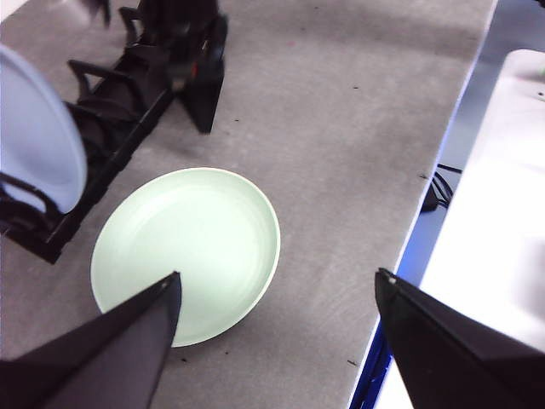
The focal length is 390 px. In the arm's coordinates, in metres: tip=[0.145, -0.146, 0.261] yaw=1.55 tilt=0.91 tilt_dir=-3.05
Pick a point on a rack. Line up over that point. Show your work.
Rack: at (171, 61)
Going straight down, the gripper lands at: (322, 381)
Error right in the picture ≈ -0.125 m
Error up in the picture ≈ 0.280 m
Picture right, in the arm's axes = (cos(yaw), sin(yaw)) = (cos(1.55), sin(1.55)) = (0.021, 1.000)
Picture up, in the arm's axes = (-sin(yaw), cos(yaw)) = (-1.000, 0.021)
Move = error right × picture right + error up × picture up = -0.125 × (0.021, 1.000) + 0.280 × (-1.000, 0.021) = (-0.283, -0.119) m
Target = tip + move = (0.145, -0.146) + (-0.283, -0.119) = (-0.138, -0.265) m
Length of the move = √((-0.283)² + (-0.119)²) = 0.307 m
Already lined up (within 0.02 m)? 0.307 ≥ 0.02, so no
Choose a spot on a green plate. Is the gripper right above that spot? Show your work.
Green plate: at (203, 223)
Going straight down, the gripper lands at: (322, 381)
Error right in the picture ≈ -0.124 m
Error up in the picture ≈ 0.165 m
Picture right, in the arm's axes = (cos(yaw), sin(yaw)) = (cos(1.55), sin(1.55)) = (0.021, 1.000)
Picture up, in the arm's axes = (-sin(yaw), cos(yaw)) = (-1.000, 0.021)
Move = error right × picture right + error up × picture up = -0.124 × (0.021, 1.000) + 0.165 × (-1.000, 0.021) = (-0.168, -0.121) m
Target = tip + move = (0.145, -0.146) + (-0.168, -0.121) = (-0.023, -0.267) m
Length of the move = √((-0.168)² + (-0.121)²) = 0.207 m
Lined up (within 0.02 m)? 0.207 ≥ 0.02, so no
